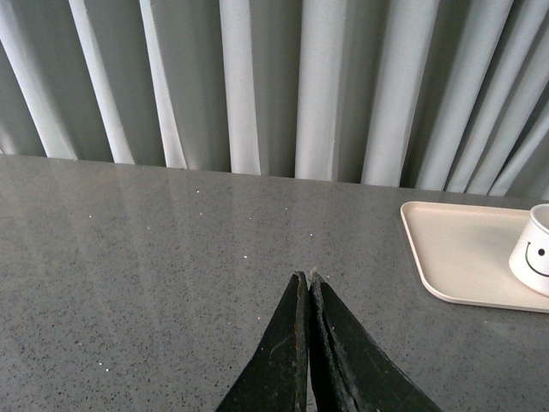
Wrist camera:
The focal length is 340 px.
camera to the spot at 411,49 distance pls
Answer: 50.0 centimetres.
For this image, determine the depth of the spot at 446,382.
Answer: 32.1 centimetres.
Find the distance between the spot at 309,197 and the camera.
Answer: 61.0 centimetres.
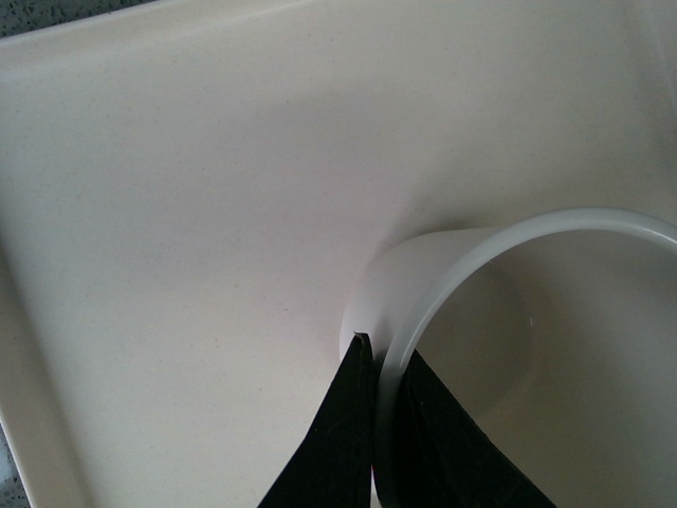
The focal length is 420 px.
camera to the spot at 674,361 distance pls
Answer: 11.1 centimetres.
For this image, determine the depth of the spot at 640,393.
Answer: 12.0 centimetres.
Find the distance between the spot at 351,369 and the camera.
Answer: 8.3 centimetres.
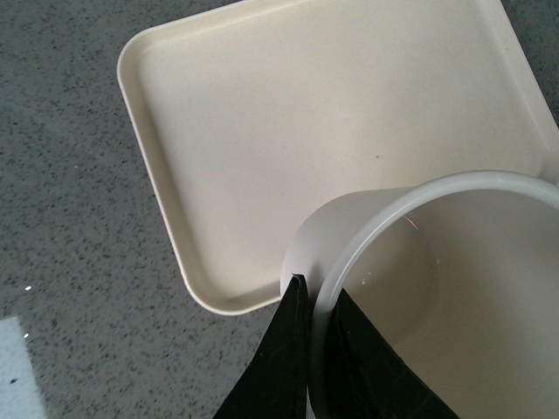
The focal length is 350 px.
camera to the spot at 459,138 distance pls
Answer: 26.6 centimetres.
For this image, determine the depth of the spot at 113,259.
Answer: 23.9 centimetres.
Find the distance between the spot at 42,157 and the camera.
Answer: 24.6 centimetres.
